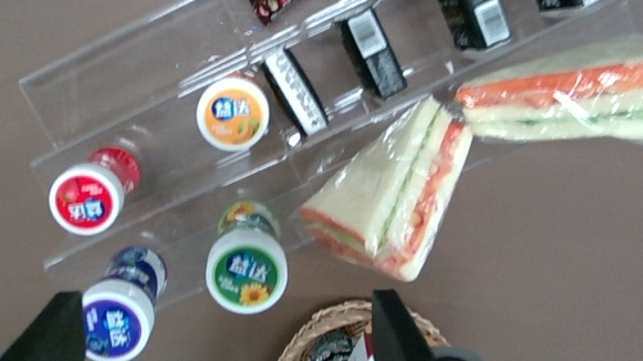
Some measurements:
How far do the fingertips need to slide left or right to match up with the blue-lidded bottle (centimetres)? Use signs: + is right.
-9.0
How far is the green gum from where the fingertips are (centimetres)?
18.0
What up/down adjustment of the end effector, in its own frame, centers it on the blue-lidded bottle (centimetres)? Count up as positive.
-10.3
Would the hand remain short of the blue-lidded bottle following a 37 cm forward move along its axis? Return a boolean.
False
